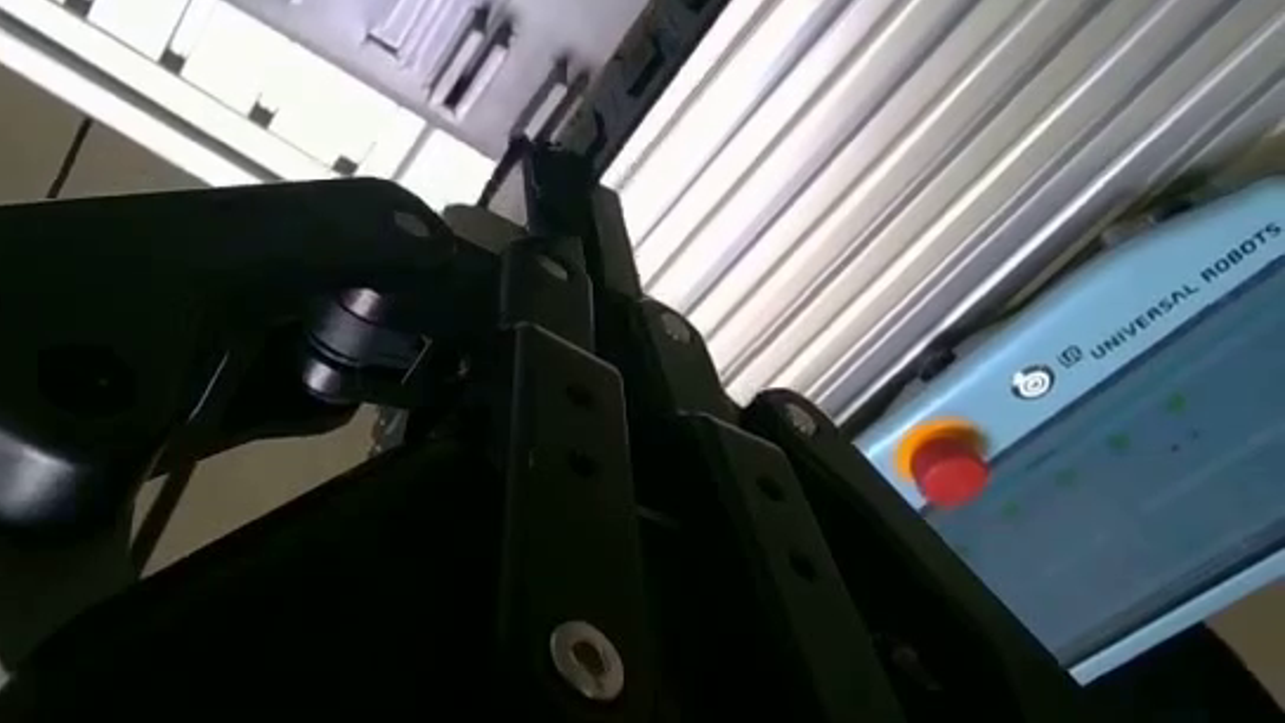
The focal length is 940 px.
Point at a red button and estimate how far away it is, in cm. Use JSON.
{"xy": [950, 473], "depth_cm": 38.4}
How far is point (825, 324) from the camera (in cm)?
42.2
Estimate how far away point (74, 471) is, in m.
0.07
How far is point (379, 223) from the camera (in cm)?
10.7
